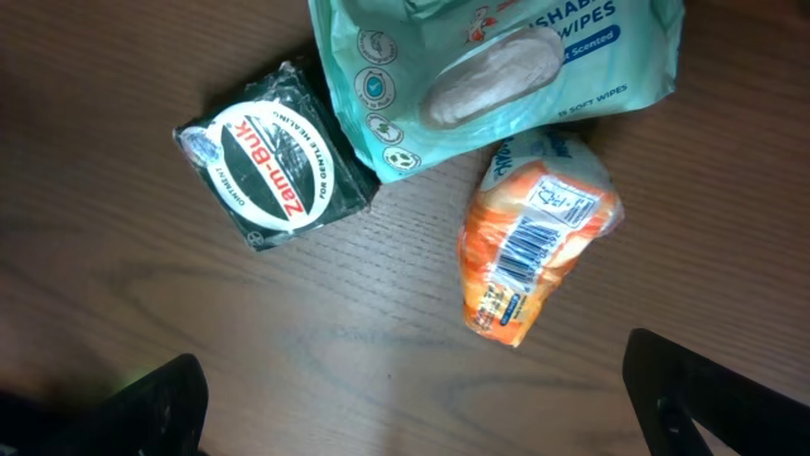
To describe the packet @ (547, 204) compared to the barcode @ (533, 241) in real life, which word is accurate, smaller or bigger?
bigger

Sliding the barcode straight sideways out of the frame, which way is the shorter trip, left or right?
right

In which direction, left or right, would the barcode travel across the frame if it were taken away from the middle?
right

Would it be wrong to call the barcode the larger one compared with the packet @ (547, 204)?
yes

